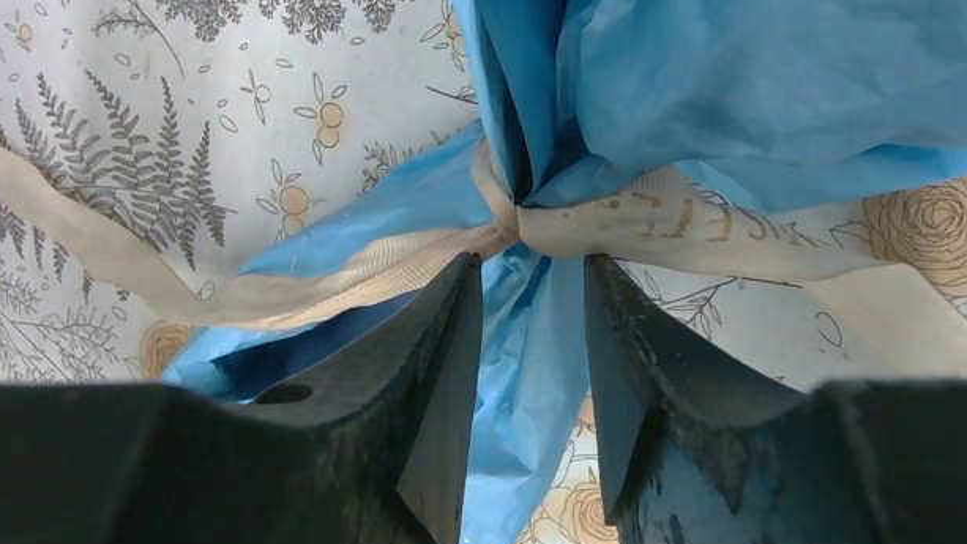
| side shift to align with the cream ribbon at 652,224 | 2.9 cm right |
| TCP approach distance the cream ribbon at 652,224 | 1.6 cm |
